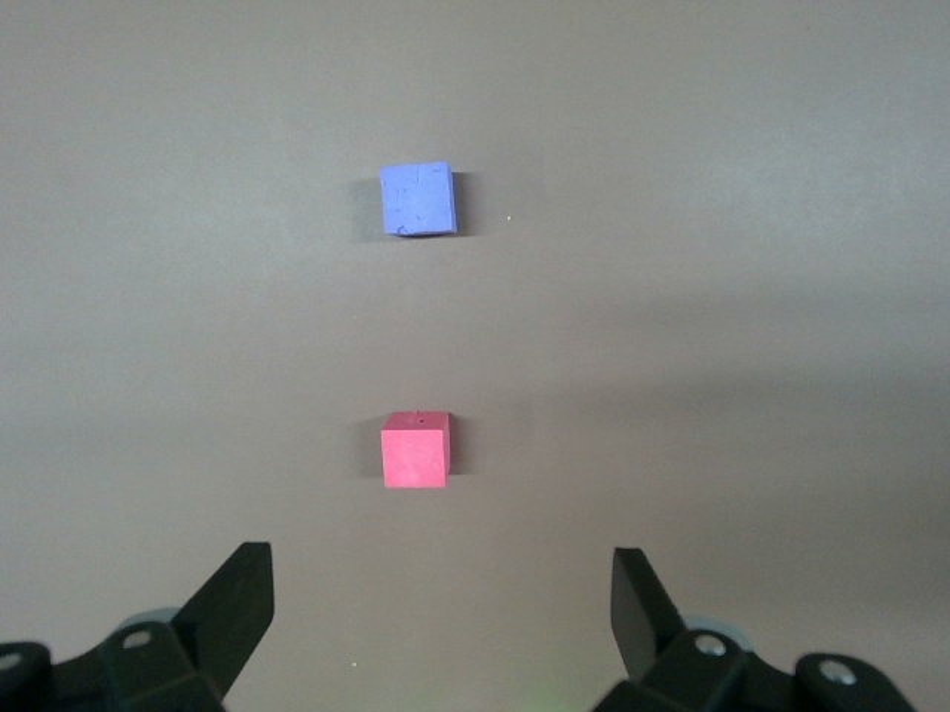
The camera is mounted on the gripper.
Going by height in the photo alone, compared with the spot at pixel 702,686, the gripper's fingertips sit higher.
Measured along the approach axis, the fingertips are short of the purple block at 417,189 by 36.0 centimetres.
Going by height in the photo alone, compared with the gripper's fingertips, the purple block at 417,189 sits higher.
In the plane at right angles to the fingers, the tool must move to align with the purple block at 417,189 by 4.5 centimetres to the left and 18.4 centimetres up.
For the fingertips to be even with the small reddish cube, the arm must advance 38.4 centimetres.
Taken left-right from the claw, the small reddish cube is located 5.4 centimetres to the left.
